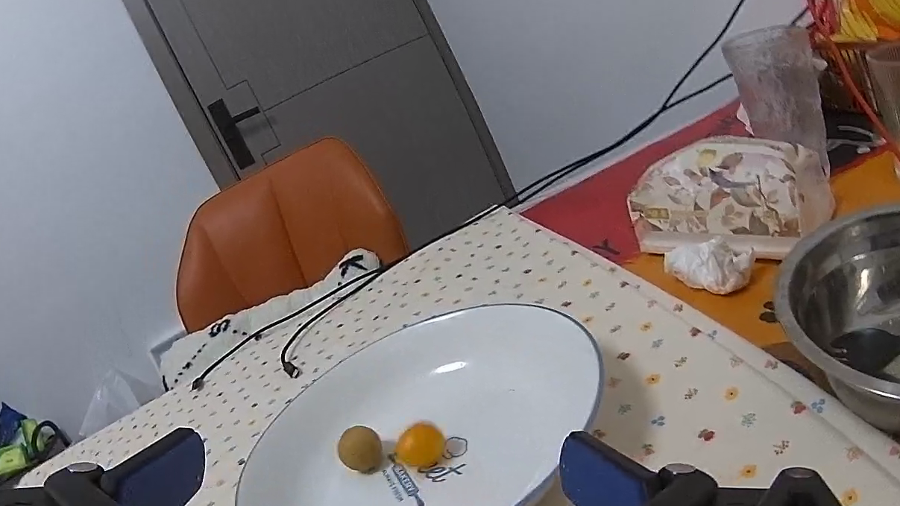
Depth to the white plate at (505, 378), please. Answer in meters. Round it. 0.31 meters
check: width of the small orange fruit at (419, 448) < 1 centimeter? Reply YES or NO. NO
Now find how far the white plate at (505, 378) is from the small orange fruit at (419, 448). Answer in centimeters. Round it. 7 centimeters
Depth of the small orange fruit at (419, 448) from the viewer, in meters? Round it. 0.28 meters
